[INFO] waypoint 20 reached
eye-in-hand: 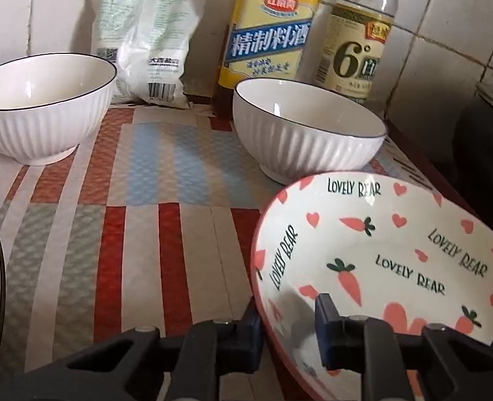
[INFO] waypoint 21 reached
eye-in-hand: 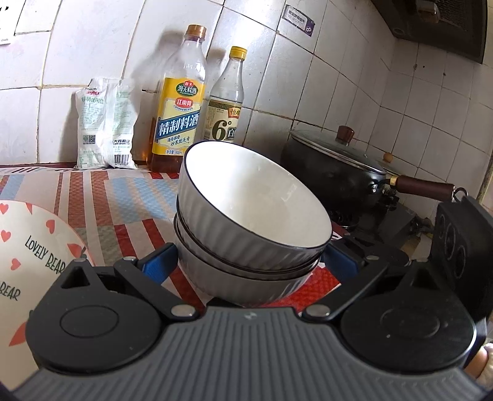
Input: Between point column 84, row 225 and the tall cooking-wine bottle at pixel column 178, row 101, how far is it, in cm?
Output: ~23.6 cm
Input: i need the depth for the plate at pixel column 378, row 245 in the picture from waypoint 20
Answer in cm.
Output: Looks like 22.2 cm.
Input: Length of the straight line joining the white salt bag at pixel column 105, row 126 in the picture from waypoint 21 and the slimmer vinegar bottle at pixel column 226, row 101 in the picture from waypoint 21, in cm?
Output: Close to 21.8 cm.
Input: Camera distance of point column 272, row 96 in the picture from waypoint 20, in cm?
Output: Roughly 29.5 cm.
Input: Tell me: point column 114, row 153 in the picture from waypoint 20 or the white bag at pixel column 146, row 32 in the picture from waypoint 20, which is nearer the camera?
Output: point column 114, row 153 in the picture from waypoint 20
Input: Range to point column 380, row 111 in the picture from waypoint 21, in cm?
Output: Its depth is about 94.3 cm.
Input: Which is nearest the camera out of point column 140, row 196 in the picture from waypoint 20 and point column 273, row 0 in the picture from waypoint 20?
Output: Going with point column 140, row 196 in the picture from waypoint 20.
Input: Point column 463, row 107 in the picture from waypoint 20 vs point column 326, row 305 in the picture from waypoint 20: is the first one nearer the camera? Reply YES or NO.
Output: NO
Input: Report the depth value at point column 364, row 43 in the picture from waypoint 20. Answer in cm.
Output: The depth is 31.4 cm.
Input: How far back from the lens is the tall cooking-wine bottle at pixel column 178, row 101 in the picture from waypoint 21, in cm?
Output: 33.8 cm from the camera.
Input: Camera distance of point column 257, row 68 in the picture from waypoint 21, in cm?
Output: The camera is 47.1 cm from point column 257, row 68 in the picture from waypoint 21.
